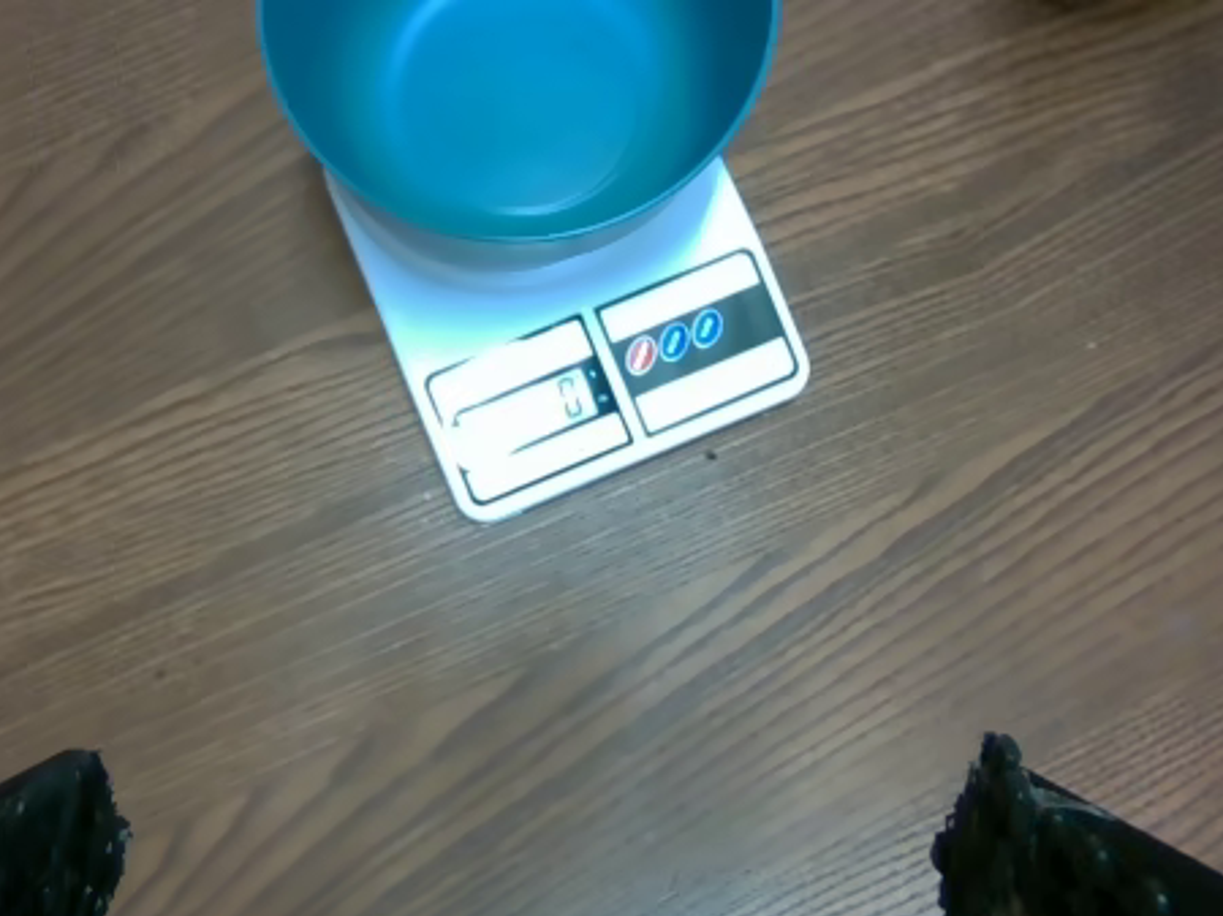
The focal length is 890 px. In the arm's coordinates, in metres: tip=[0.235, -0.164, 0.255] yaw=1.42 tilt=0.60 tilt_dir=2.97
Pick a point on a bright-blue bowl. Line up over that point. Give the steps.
Bright-blue bowl: pixel (515, 118)
Going straight down, the gripper lands at: (539, 671)
Offset right in the picture ≈ -0.012 m
Offset up in the picture ≈ 0.213 m
Picture right, in the arm's axes = (cos(yaw), sin(yaw)) = (cos(1.42), sin(1.42)) = (0.150, 0.989)
Picture up, in the arm's axes = (-sin(yaw), cos(yaw)) = (-0.989, 0.150)
Move = offset right * picture right + offset up * picture up = -0.012 * (0.150, 0.989) + 0.213 * (-0.989, 0.150) = (-0.212, 0.020) m
New position = tip + move = (0.235, -0.164) + (-0.212, 0.020) = (0.023, -0.144) m
Distance to move = sqrt((-0.212)^2 + 0.020^2) = 0.213 m
Lined up already (within 0.02 m)? 0.213 >= 0.02, so no
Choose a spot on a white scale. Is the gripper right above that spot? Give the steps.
White scale: pixel (582, 357)
Going straight down, the gripper lands at: (539, 671)
Offset right in the picture ≈ 0.016 m
Offset up in the picture ≈ 0.124 m
Picture right, in the arm's axes = (cos(yaw), sin(yaw)) = (cos(1.42), sin(1.42)) = (0.150, 0.989)
Picture up, in the arm's axes = (-sin(yaw), cos(yaw)) = (-0.989, 0.150)
Move = offset right * picture right + offset up * picture up = 0.016 * (0.150, 0.989) + 0.124 * (-0.989, 0.150) = (-0.120, 0.034) m
New position = tip + move = (0.235, -0.164) + (-0.120, 0.034) = (0.115, -0.130) m
Distance to move = sqrt((-0.120)^2 + 0.034^2) = 0.125 m
Lined up (within 0.02 m)? 0.125 >= 0.02, so no
